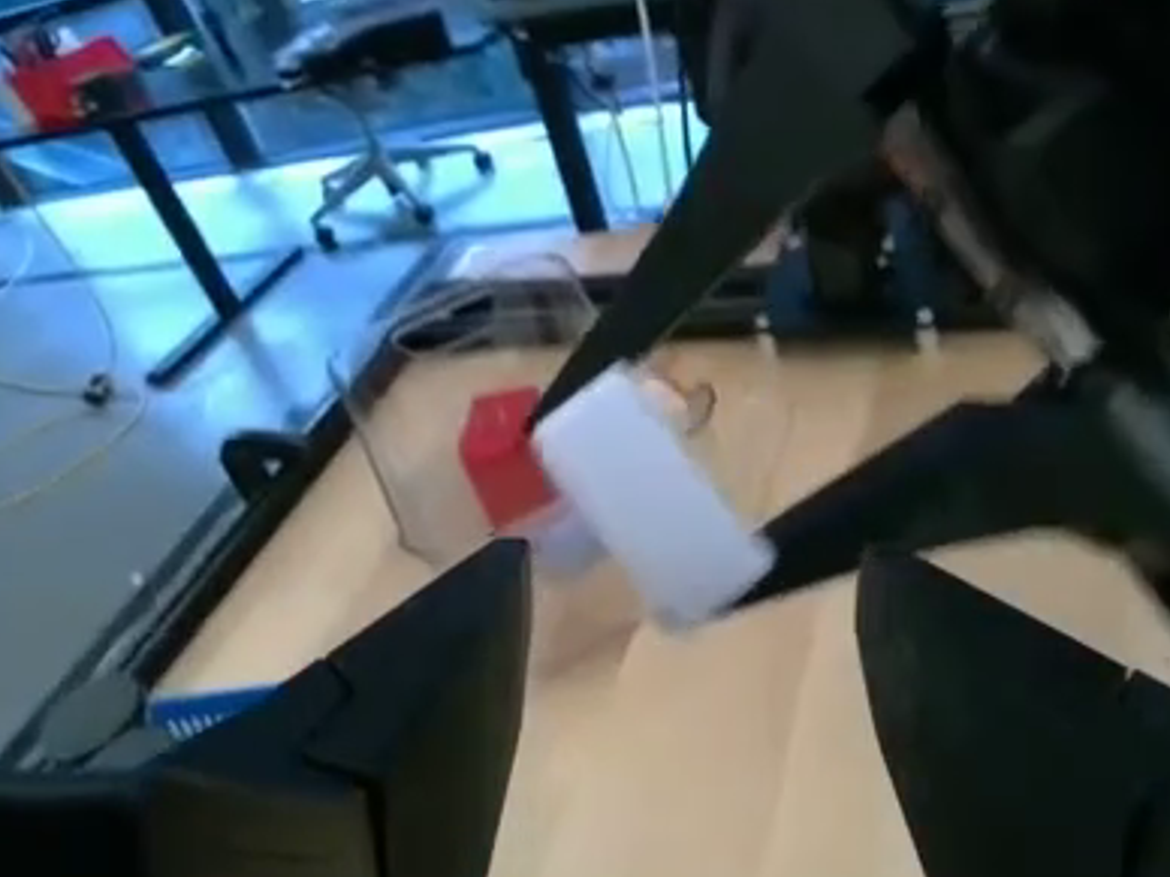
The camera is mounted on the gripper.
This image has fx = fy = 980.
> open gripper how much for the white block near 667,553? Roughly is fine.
2 centimeters
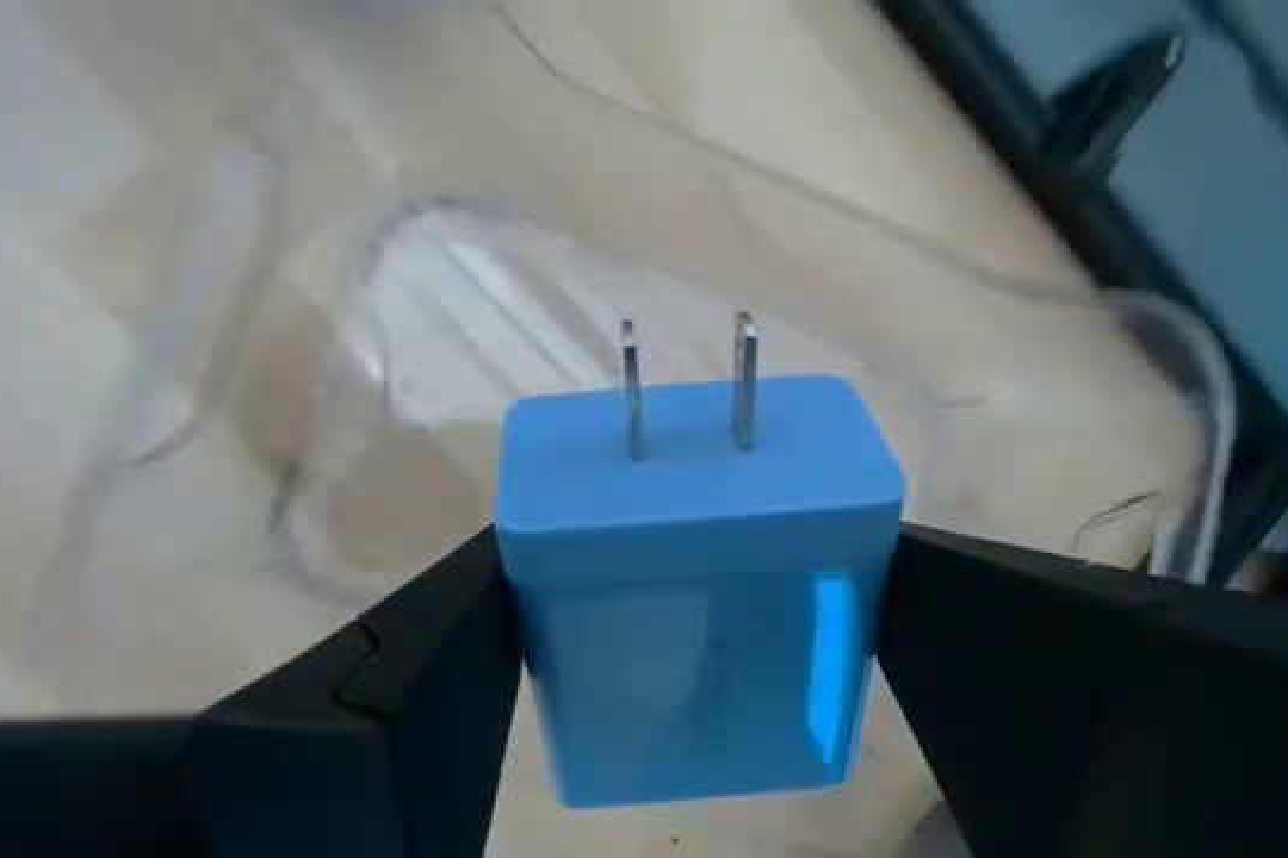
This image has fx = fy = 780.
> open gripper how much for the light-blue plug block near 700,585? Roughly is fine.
4 centimeters
